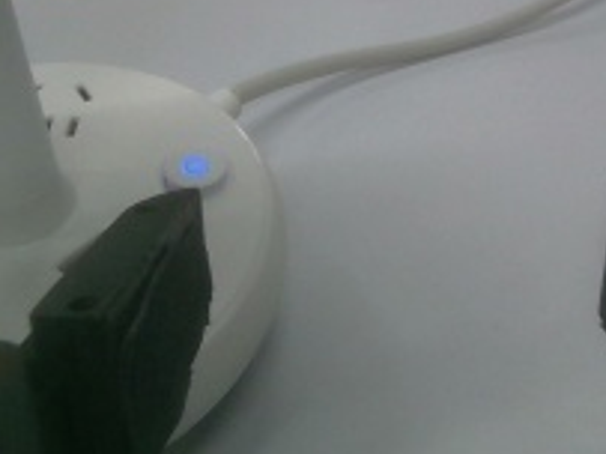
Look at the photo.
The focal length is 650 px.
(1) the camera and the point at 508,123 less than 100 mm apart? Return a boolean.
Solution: False
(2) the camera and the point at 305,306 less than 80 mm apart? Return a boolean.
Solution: False
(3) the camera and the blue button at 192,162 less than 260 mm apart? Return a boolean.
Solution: True
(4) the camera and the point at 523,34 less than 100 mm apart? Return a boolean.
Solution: False
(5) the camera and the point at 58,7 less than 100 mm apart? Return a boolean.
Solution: False
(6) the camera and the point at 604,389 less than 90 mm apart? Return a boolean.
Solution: False
